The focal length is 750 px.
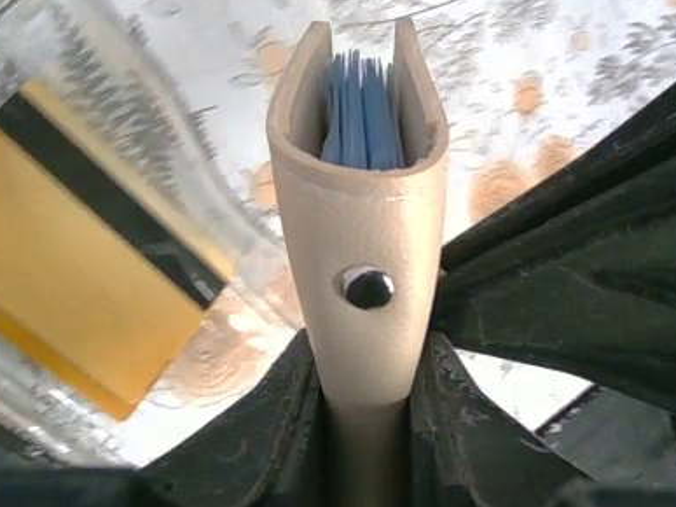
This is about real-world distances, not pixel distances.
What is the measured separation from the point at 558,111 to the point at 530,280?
0.246m

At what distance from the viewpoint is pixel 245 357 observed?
0.863ft

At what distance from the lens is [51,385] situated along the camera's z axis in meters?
0.224

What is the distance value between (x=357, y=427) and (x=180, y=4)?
0.178 metres

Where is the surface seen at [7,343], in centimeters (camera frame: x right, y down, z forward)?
(-9.2, 2.5, 21.6)

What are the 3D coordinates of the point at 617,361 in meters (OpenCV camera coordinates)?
(0.051, 0.020, 0.134)

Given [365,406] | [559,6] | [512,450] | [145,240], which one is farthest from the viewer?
[559,6]

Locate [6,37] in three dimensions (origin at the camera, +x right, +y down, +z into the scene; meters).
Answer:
(-0.092, -0.060, 0.214)

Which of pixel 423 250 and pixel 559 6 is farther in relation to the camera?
pixel 559 6

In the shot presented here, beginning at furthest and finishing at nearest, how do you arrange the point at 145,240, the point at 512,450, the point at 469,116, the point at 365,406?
1. the point at 469,116
2. the point at 145,240
3. the point at 365,406
4. the point at 512,450

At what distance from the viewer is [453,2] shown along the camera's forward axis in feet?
1.009

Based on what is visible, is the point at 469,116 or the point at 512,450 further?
the point at 469,116

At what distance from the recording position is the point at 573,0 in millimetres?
351

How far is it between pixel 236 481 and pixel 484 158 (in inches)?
10.57

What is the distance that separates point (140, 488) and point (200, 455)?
0.161 ft

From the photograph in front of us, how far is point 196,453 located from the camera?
0.085 m

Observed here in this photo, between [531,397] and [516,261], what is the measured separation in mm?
241

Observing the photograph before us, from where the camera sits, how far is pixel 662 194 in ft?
0.384

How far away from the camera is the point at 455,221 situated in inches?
12.46

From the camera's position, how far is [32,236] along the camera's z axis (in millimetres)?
215

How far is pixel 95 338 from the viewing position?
0.227 metres

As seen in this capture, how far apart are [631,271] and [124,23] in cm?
17.4

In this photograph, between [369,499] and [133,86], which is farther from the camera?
[133,86]
